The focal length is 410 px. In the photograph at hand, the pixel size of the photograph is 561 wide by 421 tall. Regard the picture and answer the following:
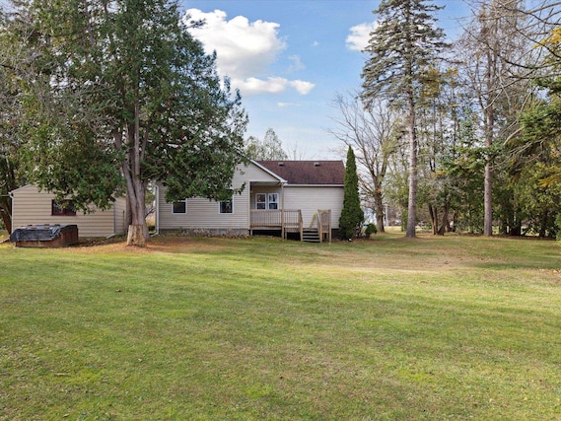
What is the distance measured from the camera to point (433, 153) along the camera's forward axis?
2840 cm

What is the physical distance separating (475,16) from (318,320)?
355 inches

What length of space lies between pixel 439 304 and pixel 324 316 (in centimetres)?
222

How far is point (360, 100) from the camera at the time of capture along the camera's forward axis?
28.7m

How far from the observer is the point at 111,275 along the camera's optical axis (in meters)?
8.99

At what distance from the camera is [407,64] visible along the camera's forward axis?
23444 mm

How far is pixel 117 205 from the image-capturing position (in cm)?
2272

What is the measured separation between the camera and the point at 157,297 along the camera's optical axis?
6.83m

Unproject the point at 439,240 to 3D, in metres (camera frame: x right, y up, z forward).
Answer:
(8.84, -1.65, 23.23)

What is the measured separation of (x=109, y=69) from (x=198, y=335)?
12.4 m

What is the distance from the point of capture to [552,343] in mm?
4935

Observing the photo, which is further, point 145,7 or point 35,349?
point 145,7

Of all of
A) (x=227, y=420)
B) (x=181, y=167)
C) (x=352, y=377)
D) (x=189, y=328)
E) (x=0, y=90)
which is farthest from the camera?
(x=181, y=167)

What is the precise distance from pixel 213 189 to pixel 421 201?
57.7ft

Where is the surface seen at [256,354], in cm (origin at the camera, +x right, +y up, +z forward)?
(-25, -151, 431)

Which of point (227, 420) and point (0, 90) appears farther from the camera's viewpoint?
point (0, 90)

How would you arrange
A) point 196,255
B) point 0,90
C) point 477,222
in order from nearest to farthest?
point 0,90 → point 196,255 → point 477,222

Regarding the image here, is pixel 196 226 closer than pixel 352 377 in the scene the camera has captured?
No

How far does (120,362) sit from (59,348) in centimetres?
81

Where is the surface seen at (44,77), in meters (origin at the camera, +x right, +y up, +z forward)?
(-4.11, 2.32, 7.07)

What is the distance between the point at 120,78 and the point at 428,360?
47.1 feet

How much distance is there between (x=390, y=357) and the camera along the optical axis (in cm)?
433

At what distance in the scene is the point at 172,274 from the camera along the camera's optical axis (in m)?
9.29
